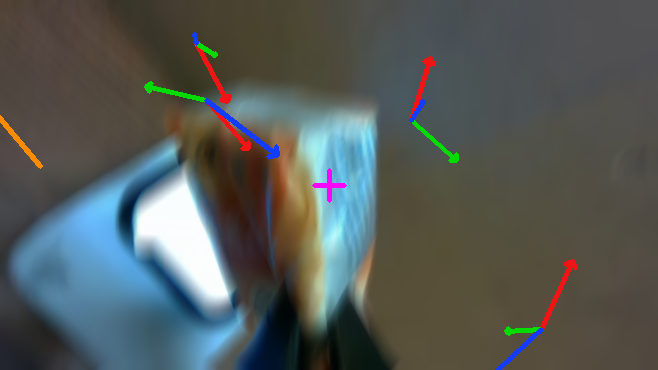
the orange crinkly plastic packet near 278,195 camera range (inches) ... 3
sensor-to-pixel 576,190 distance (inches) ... 7
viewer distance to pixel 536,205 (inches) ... 8
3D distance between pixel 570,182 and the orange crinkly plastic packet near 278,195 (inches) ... 7
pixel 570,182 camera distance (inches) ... 7
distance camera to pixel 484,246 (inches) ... 9
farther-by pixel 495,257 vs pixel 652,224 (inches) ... 2
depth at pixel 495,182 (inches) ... 8
